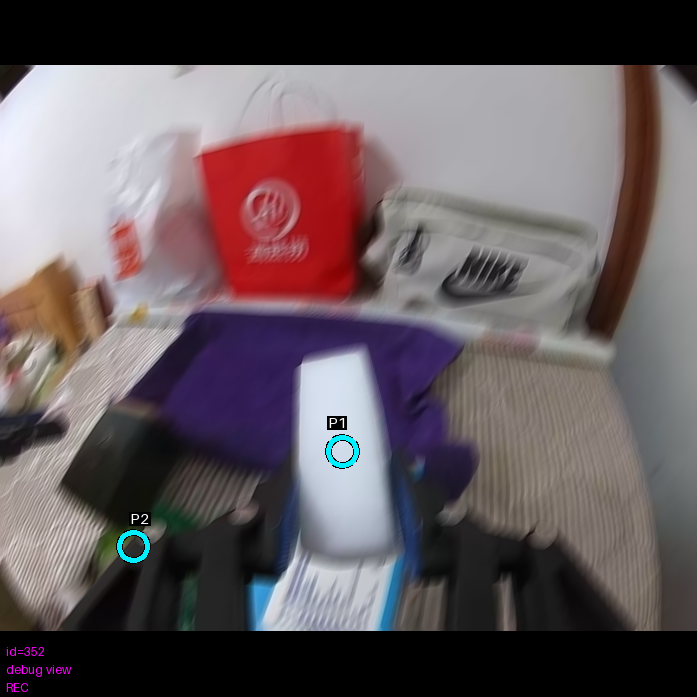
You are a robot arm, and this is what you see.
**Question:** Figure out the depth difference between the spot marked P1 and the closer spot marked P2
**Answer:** Around 2.2 inches.

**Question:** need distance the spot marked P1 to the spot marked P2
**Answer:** Around 3.1 inches.

